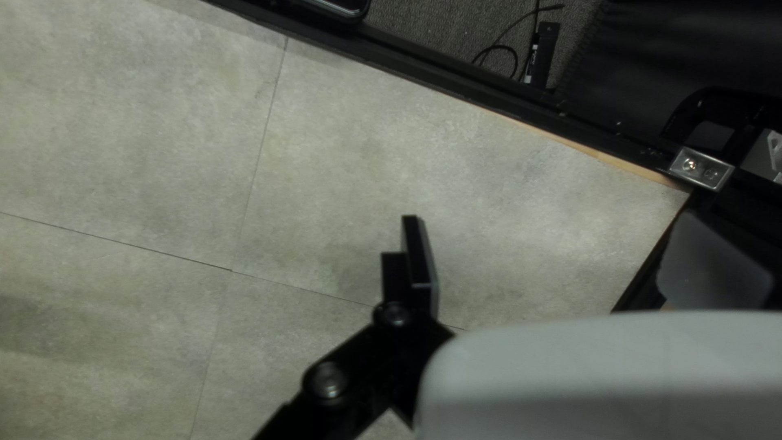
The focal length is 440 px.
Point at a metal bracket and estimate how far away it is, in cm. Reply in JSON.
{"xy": [696, 167], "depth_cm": 30.4}
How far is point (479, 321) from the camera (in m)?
0.356
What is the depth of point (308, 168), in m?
0.292
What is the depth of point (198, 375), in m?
0.361
